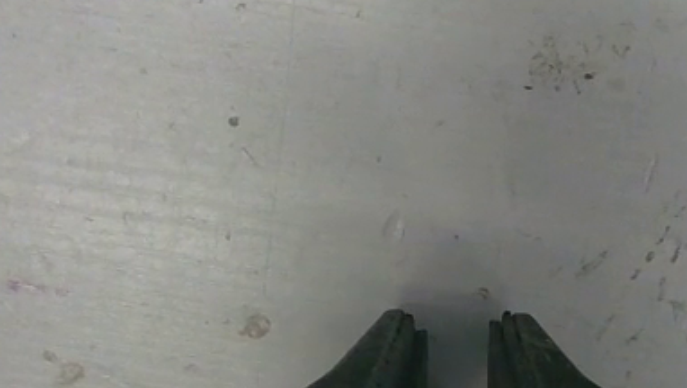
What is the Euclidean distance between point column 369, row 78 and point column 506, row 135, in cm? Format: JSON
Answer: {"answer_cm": 2.7}
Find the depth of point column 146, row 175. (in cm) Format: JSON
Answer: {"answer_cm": 14.7}
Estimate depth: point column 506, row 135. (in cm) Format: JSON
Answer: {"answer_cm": 14.0}
